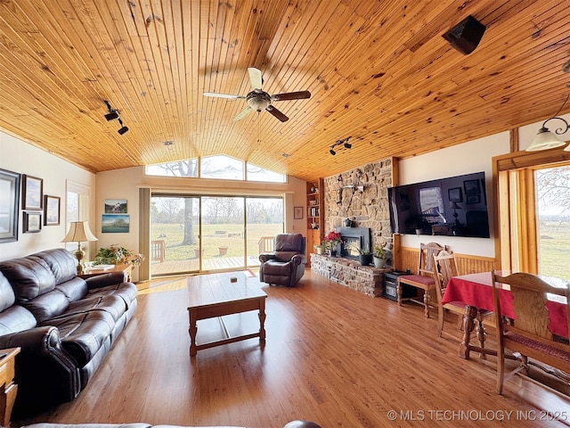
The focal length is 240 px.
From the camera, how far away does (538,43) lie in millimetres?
1780

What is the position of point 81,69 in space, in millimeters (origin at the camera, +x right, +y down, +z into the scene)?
(-1812, -1281, 2104)

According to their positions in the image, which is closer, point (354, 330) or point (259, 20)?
point (259, 20)

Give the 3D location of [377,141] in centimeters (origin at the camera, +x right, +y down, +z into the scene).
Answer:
(153, -120, 391)

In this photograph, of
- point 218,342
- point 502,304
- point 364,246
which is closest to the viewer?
point 502,304

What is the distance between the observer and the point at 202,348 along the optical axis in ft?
7.95

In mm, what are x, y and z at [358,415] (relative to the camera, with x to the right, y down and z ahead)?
(524, 1431, 1684)

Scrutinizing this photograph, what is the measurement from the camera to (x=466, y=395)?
1.85 m

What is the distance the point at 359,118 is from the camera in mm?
3273

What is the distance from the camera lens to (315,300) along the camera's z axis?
4.10m

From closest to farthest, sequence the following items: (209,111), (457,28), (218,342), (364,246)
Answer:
(457,28) < (218,342) < (209,111) < (364,246)

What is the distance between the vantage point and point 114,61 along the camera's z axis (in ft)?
6.88

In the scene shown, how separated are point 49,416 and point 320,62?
360 centimetres

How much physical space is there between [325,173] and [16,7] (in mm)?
5520

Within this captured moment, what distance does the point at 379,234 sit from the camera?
4754 mm

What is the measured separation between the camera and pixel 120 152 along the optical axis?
443cm

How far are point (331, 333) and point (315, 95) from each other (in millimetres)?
2904

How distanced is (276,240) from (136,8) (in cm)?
471

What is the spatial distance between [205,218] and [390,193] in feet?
14.5

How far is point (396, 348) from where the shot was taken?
253 cm

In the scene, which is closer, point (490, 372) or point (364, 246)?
point (490, 372)

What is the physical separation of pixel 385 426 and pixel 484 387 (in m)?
1.02

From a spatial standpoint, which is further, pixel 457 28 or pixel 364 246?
pixel 364 246
